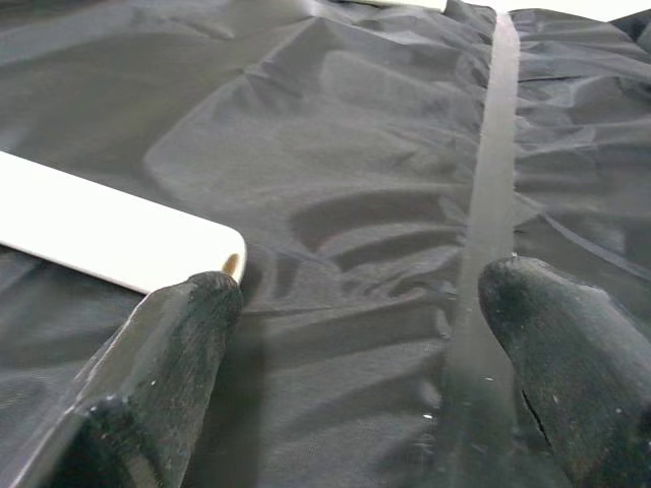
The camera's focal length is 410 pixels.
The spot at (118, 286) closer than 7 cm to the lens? no
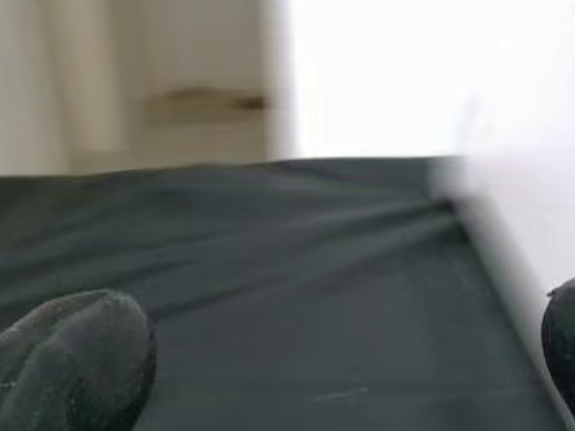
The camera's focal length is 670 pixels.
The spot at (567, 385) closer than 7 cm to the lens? no
